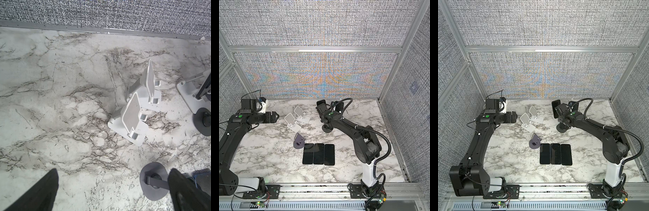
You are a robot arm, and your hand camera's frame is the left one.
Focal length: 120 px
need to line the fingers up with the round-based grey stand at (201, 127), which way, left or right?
right
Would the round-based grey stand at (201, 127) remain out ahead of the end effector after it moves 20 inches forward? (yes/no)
no
